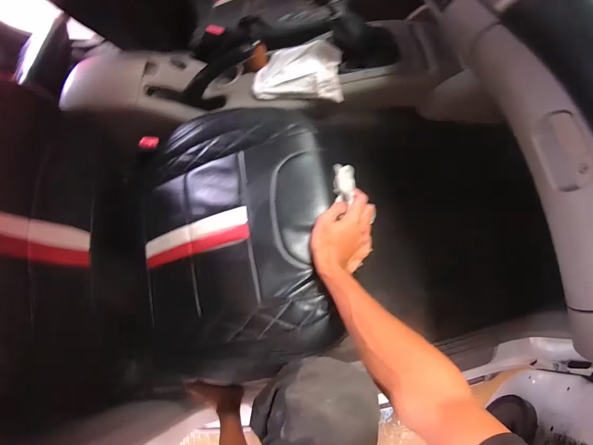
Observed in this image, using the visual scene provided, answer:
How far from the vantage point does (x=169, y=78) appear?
59.8 cm

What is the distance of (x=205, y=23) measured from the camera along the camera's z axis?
71.9cm

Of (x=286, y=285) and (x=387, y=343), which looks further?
(x=286, y=285)

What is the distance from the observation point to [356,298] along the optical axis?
41.0 centimetres

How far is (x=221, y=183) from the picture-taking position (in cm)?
57.7

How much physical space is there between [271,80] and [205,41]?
24.0 cm

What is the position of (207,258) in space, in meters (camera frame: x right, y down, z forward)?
(-0.157, 0.059, 0.553)

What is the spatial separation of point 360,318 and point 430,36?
61.3 centimetres

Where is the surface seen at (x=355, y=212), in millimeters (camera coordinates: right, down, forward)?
(93, -16, 515)

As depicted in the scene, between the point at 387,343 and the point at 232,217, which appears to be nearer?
the point at 387,343

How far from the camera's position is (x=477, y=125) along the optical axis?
72.8 centimetres

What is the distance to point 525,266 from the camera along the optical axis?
833mm

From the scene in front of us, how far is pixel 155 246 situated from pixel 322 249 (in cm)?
33.2

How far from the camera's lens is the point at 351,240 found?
0.505 metres

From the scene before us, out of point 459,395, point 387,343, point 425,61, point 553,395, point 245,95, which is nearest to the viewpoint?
point 459,395

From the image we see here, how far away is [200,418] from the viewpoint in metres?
0.591

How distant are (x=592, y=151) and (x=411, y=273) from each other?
625mm

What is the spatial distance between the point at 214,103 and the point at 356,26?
332 millimetres

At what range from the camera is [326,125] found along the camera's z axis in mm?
710

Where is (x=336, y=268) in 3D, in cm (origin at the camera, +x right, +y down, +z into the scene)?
(5.6, 6.6, 46.1)

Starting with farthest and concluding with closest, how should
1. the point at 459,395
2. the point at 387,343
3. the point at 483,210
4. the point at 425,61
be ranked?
1. the point at 483,210
2. the point at 425,61
3. the point at 387,343
4. the point at 459,395

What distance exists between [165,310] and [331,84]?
20.91 inches

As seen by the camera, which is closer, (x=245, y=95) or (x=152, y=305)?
(x=152, y=305)
